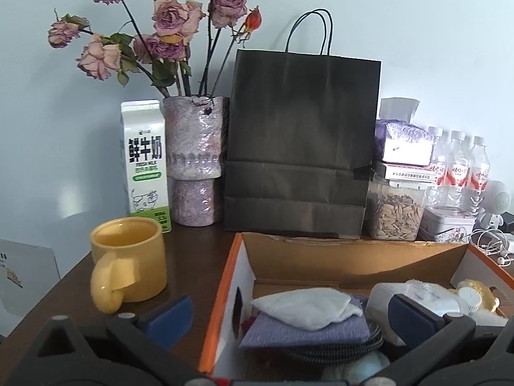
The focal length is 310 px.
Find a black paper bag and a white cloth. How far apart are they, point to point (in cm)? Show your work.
Black paper bag: at (301, 144), depth ~ 52.1 cm
White cloth: at (307, 305), depth ~ 25.8 cm
Offset across the image ~ 20.5 cm
Depth offset = 52.1 - 25.8 = 26.3 cm
Straight-line distance = sqrt(offset across the image**2 + depth offset**2) = sqrt(20.5**2 + 26.3**2) = 33.3 cm
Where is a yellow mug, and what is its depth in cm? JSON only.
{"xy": [129, 261], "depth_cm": 30.7}
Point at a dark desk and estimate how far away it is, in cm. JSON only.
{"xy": [194, 259], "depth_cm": 44.7}
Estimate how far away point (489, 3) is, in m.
0.492
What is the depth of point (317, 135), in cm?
51.4
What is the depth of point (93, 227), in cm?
67.6
